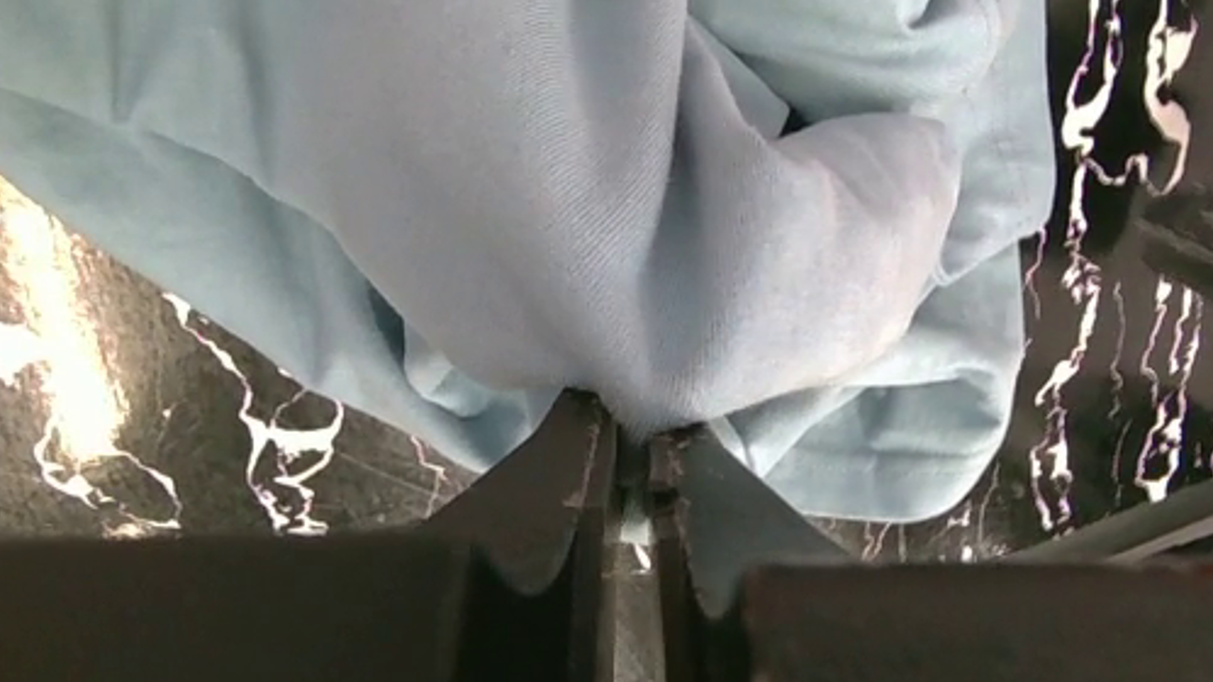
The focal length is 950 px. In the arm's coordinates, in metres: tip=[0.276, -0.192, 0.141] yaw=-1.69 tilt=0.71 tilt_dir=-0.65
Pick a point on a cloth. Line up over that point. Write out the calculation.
Cloth: at (405, 3)
Spot straight below the gripper: (455, 217)
Error right in the image ≈ -0.029 m
Error up in the image ≈ 0.057 m
Image right, in the arm's axes = (cos(yaw), sin(yaw)) = (cos(-1.69), sin(-1.69)) = (-0.119, -0.993)
Image up, in the arm's axes = (-sin(yaw), cos(yaw)) = (0.993, -0.119)
Move = error right × image right + error up × image up = -0.029 × (-0.119, -0.993) + 0.057 × (0.993, -0.119) = (0.060, 0.022) m
Goal = tip + move = (0.276, -0.192) + (0.060, 0.022) = (0.336, -0.170) m
Length of the move = √(0.060² + 0.022²) = 0.064 m
Lined up to begin with (within 0.02 m)? 0.064 ≥ 0.02, so no
